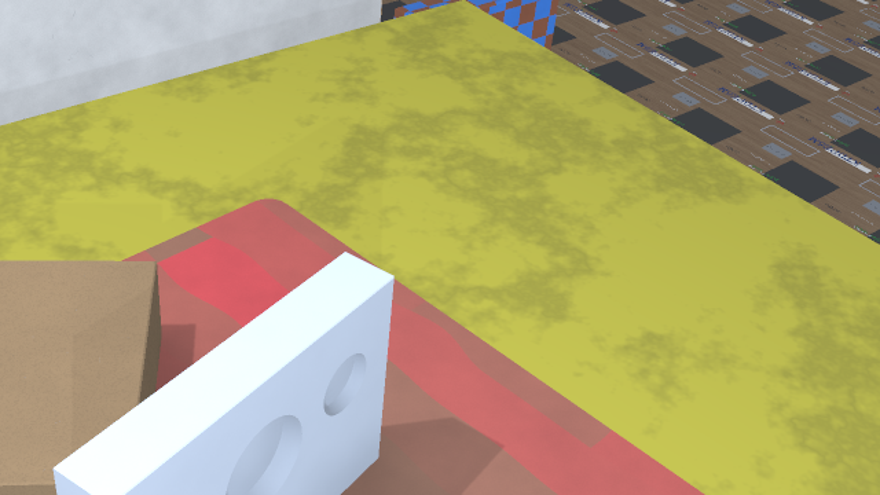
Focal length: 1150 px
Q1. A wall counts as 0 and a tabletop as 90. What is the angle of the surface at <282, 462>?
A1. roughly 42 degrees

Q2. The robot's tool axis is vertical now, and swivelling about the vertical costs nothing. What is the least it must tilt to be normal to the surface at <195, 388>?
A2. roughly 0 degrees

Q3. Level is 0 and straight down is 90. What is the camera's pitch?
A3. roughly 36 degrees

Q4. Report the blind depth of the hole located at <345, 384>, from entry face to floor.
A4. roughly 0.7 centimeters

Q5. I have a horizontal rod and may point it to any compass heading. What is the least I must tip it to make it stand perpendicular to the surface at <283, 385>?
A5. roughly 0 degrees

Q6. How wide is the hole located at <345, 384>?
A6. roughly 2.9 centimeters

